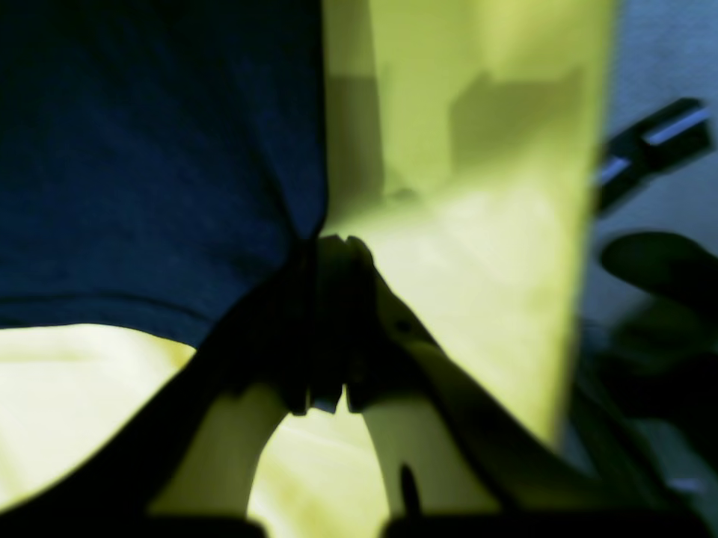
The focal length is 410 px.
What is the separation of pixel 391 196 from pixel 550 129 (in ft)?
0.23

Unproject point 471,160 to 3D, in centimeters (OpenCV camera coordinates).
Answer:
(4.8, -4.7, 18.0)

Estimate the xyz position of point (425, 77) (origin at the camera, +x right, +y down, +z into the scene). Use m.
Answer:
(0.026, -0.077, 0.166)

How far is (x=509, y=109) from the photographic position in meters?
0.17

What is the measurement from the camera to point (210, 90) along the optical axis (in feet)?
0.54

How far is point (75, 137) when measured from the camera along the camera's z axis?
0.18m

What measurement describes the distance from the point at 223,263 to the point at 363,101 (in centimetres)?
10.1

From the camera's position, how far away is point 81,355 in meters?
0.24

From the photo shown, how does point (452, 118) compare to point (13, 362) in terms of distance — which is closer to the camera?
point (452, 118)

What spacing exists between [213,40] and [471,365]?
19.8 centimetres

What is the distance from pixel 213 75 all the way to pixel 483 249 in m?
0.14

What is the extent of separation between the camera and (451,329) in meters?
0.22

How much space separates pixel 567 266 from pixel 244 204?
15.4cm

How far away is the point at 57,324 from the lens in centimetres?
23.3

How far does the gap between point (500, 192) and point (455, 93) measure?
4.7cm

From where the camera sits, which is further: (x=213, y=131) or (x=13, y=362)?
(x=13, y=362)

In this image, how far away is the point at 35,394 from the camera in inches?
10.16

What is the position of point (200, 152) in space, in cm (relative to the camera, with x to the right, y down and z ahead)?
(-7.1, -5.2, 17.7)

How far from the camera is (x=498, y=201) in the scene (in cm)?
18.7

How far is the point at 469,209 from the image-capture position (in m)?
0.19
